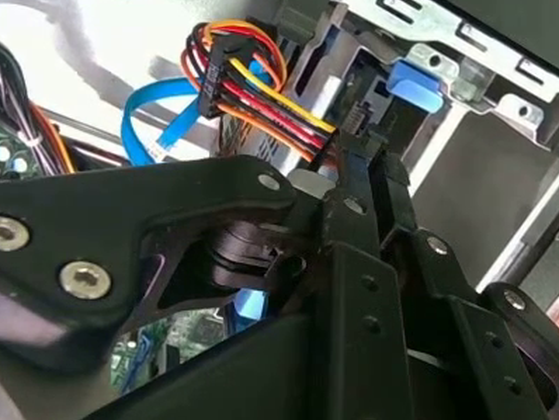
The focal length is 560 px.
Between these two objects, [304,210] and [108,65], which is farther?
[108,65]

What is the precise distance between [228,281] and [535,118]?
116 mm

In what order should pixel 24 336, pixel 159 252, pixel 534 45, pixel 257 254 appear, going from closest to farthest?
1. pixel 24 336
2. pixel 159 252
3. pixel 257 254
4. pixel 534 45

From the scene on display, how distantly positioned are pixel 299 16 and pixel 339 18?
0.042m

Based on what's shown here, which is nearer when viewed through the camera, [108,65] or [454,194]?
[454,194]

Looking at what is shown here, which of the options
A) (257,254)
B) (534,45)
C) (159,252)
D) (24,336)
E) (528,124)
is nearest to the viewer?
(24,336)

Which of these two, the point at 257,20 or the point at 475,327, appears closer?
the point at 475,327

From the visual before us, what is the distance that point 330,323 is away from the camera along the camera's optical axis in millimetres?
83

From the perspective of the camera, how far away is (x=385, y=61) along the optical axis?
16.2cm

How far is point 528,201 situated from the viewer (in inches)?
7.52

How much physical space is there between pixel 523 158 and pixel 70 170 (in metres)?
0.194

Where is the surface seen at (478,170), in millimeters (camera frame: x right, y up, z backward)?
(90, 18, -246)

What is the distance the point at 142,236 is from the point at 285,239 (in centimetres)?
3.6

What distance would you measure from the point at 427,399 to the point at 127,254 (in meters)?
0.051

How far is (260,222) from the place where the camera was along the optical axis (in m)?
0.112

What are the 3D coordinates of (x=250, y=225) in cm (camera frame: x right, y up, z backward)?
(-0.5, -0.3, -11.1)

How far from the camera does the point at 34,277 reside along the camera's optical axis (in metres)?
0.071

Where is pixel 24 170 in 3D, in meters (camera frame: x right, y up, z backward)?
(-0.137, 0.021, -0.309)

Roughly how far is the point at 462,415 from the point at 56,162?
0.215 m

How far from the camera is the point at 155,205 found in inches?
3.64

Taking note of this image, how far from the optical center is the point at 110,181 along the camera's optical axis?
9.3cm

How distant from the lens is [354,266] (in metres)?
0.096

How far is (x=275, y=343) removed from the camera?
8.4 cm
